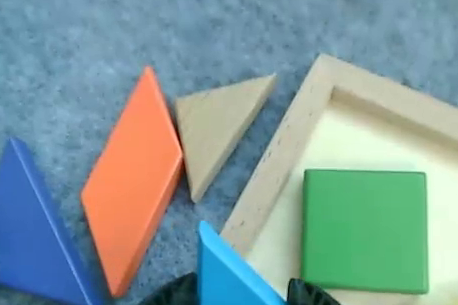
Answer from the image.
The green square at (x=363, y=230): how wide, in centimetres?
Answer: ~3.5 cm.
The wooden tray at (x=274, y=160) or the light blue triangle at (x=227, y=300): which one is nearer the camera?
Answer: The light blue triangle.
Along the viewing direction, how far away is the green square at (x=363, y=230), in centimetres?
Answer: ~13.1 cm.
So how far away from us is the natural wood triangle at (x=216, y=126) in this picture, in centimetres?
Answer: ~14.3 cm.
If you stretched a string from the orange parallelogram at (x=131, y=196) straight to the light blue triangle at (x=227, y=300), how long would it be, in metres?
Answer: ~0.054 m.
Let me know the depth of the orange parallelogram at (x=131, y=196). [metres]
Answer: ~0.141 m.
